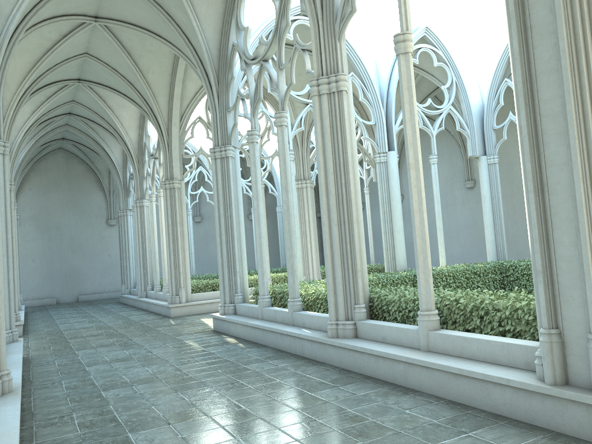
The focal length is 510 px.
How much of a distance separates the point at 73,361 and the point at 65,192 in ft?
62.7

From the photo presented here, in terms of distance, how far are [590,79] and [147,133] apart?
16817 millimetres

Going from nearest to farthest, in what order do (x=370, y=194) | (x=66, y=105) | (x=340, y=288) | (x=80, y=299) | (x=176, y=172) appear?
(x=340, y=288) < (x=176, y=172) < (x=66, y=105) < (x=80, y=299) < (x=370, y=194)

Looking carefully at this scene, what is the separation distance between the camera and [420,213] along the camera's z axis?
19.4ft

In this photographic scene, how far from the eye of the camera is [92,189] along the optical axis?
26510mm

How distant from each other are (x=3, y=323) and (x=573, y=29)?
594 cm

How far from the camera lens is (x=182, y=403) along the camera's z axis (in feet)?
18.8

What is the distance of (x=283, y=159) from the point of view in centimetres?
893

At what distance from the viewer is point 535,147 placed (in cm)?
425

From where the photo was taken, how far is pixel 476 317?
18.7 ft

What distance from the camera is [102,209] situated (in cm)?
2666

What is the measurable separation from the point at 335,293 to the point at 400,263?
21.1 ft

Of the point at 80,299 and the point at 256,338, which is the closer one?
the point at 256,338

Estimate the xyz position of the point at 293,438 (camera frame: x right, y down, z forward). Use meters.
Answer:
(-0.02, 1.85, 4.37)

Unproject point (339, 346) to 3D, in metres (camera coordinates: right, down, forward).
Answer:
(0.57, 1.65, 6.82)

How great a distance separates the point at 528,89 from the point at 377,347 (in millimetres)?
3428

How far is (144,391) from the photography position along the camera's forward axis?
6.41 m

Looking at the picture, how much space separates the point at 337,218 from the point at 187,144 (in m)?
18.8

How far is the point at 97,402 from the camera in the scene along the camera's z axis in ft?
19.9

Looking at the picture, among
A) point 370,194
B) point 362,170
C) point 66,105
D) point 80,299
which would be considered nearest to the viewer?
point 66,105

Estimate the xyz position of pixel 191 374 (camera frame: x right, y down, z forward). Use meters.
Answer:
(-1.45, 2.13, 7.13)

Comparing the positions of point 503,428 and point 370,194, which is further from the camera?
point 370,194
